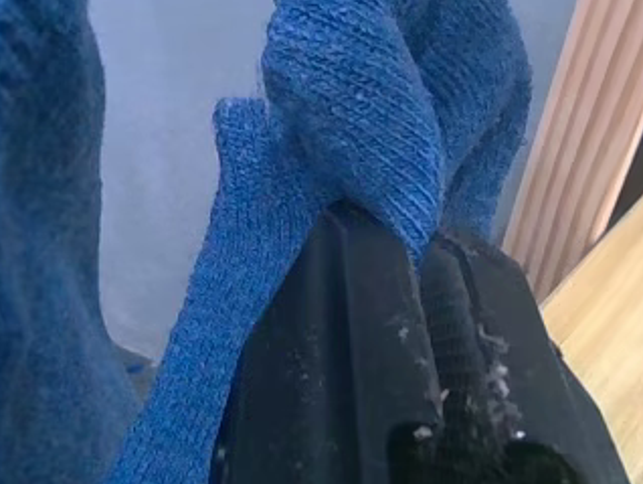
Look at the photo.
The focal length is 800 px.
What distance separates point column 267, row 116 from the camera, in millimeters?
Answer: Roughly 103 mm.
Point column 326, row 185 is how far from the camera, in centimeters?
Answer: Roughly 9.3 cm.
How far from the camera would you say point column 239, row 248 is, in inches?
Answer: Roughly 3.9 in.
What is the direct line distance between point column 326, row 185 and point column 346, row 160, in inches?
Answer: Roughly 0.2 in.
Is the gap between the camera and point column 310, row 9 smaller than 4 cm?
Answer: No.
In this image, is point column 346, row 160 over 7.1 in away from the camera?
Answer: No.
